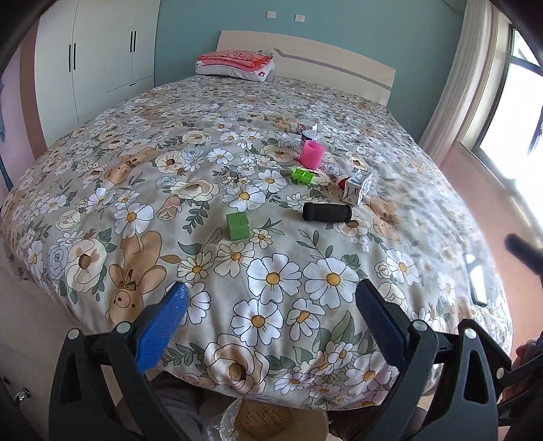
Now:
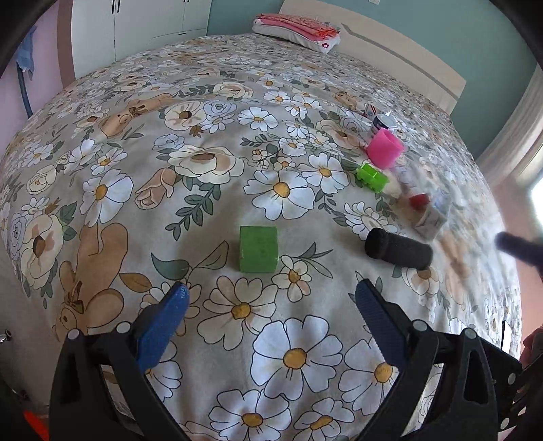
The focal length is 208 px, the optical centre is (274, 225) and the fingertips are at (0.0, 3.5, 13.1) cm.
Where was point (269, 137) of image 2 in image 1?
[230, 167]
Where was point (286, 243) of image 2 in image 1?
[253, 221]
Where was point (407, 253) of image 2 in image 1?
[329, 212]
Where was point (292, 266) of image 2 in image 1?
[259, 232]
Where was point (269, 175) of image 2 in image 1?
[235, 190]
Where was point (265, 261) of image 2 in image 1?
[244, 230]
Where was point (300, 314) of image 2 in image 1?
[269, 254]
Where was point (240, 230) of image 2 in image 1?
[227, 217]
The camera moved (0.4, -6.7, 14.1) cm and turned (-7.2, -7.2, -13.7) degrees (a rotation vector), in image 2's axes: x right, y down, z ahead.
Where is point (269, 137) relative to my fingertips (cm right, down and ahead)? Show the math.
Match in image 1: (230, 167)
Lens distortion: small
Corrected for the turn = (230, 167) rotated by (7.2, 7.2, 13.7) degrees = (274, 133)
Disparity in x = 274 - 269 = 5 px, too small to triangulate
Estimated depth: about 28.0 cm
Right of the camera: about -0.7 cm
Down from the camera: about -12.7 cm
Offset = (right, down, depth) - fingertips = (-0.7, -12.7, 28.0) - (0.0, 3.5, 13.1) = (-0.7, -16.2, 14.9) cm
Between the fingers? no
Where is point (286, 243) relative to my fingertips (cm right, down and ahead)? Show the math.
Match in image 1: (253, 221)
Lens distortion: small
Corrected for the turn = (253, 221) rotated by (7.2, 7.2, 13.7) degrees = (284, 193)
Disparity in y = 193 - 243 = -50 px
Pixels from centre = 193 - 225 = -32 px
Depth = (focal length * move down - pixels from centre * move ahead) / disparity = (208 * (-6.7) - (-32) * 14.1) / (-50) = (-1393.6 - (-451.2)) / (-50) = -942.4 / (-50) = 18.8 cm
Right of the camera = (x - centre x) * depth / focal length = (286 - 274) * 18.8 / 208 = 1.1 cm
Down from the camera = (y - centre y) * depth / focal length = (243 - 225) * 18.8 / 208 = 1.6 cm
Offset = (right, down, depth) - fingertips = (1.1, 1.6, 18.8) - (0.0, 3.5, 13.1) = (1.1, -1.9, 5.7) cm
Between the fingers? no
